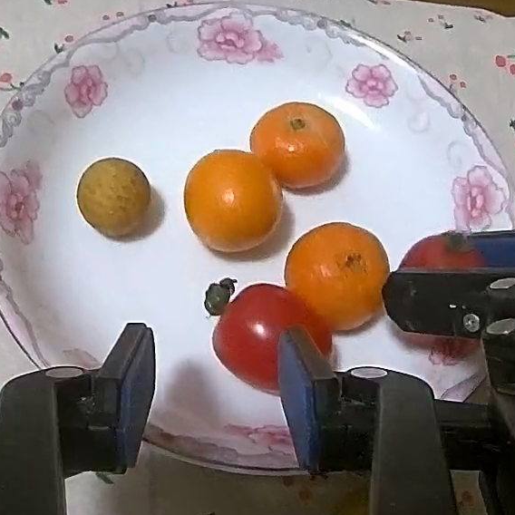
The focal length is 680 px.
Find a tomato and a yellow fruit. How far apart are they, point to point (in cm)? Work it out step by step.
Tomato: pixel (256, 318), depth ~ 19.6 cm
Yellow fruit: pixel (114, 195), depth ~ 22.2 cm
Difference in the image plane ~ 5.8 cm
Depth difference = 22.2 - 19.6 = 2.6 cm
Total distance = sqrt(difference in the image plane**2 + depth difference**2) = sqrt(5.8**2 + 2.6**2) = 6.4 cm
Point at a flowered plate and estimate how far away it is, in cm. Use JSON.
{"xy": [155, 89], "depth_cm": 27.1}
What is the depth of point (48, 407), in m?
0.096
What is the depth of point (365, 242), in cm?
21.5
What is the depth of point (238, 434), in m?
0.185
